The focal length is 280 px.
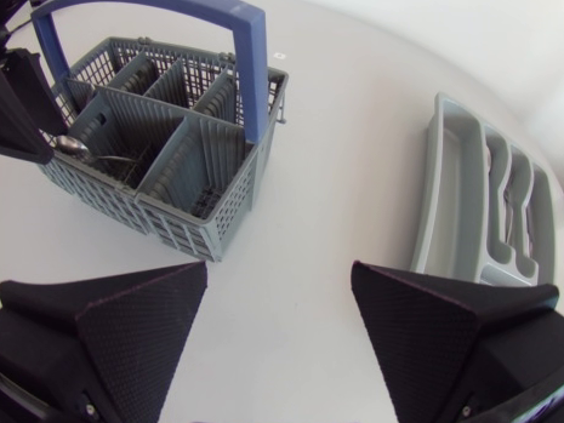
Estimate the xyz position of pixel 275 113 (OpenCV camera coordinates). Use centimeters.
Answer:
(-0.5, -7.9, 21.1)

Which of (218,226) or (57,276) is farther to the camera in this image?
(57,276)

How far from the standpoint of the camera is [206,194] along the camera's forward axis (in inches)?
10.83

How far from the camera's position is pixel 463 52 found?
47.0cm

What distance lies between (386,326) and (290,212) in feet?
0.711

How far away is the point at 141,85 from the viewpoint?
0.240m

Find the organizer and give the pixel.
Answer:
(446, 186)

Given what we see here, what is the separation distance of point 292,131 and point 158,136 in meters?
0.173

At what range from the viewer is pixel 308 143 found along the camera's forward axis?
336 mm

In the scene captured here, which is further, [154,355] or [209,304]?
[209,304]

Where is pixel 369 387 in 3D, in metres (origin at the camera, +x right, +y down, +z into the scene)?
(0.088, 0.180, 0.230)

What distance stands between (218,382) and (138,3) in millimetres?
293

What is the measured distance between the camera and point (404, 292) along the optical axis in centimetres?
7.4

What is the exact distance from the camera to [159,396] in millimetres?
68

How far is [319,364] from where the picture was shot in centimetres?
23.6

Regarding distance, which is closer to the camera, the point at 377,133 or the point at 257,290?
the point at 257,290

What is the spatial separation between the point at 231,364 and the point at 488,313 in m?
0.237

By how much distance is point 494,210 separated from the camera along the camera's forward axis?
320mm
